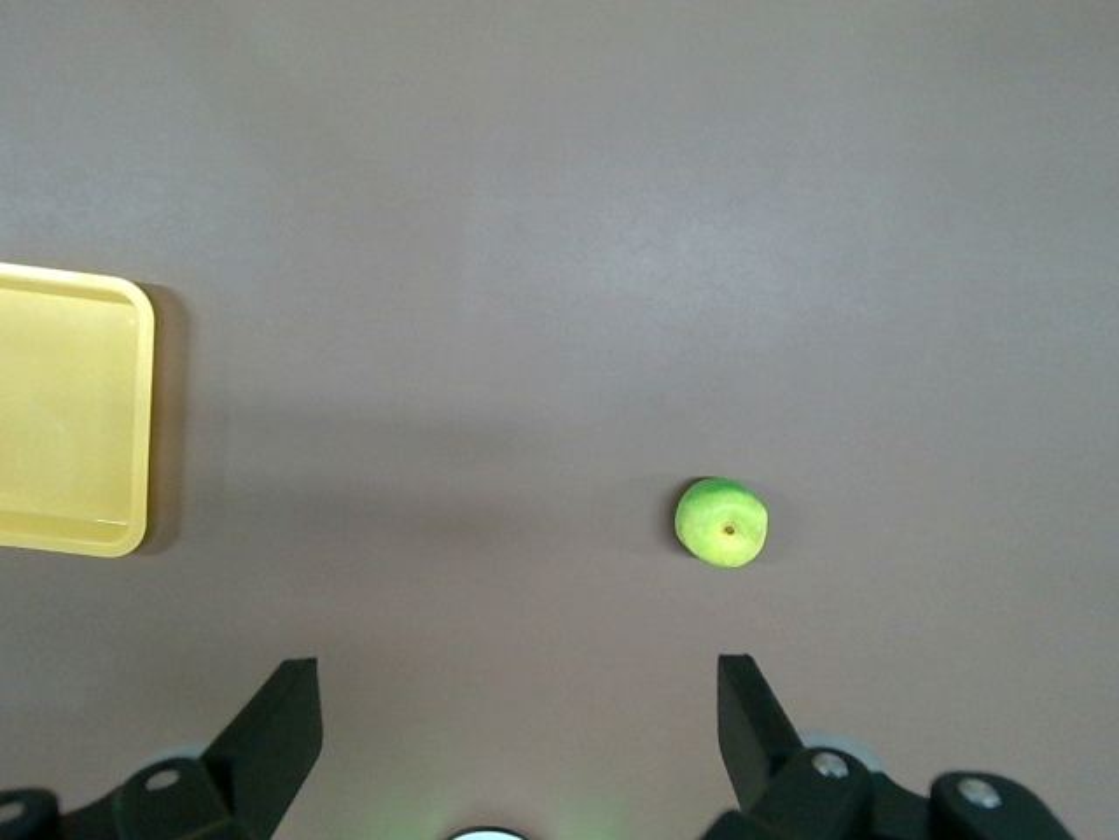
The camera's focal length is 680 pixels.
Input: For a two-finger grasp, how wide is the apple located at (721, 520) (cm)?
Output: Looks like 8.4 cm.
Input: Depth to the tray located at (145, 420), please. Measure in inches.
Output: 24.3 in or so.
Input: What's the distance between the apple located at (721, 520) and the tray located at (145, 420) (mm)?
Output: It comes to 530 mm.
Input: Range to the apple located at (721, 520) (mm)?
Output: It's about 598 mm away.
